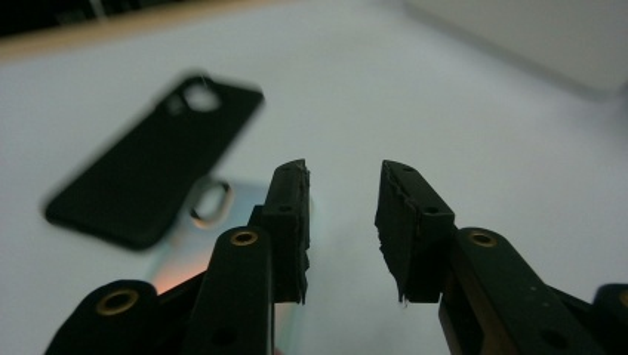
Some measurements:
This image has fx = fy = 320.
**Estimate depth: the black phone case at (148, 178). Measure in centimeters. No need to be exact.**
19 centimeters.

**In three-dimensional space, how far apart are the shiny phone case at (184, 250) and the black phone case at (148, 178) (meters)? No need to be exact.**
0.05 meters.

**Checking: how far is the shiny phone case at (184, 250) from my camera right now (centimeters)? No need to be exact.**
17 centimeters.

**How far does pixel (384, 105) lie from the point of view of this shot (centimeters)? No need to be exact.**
26 centimeters.

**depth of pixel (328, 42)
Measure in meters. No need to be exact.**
0.33 meters.

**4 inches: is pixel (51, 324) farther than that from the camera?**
Yes.

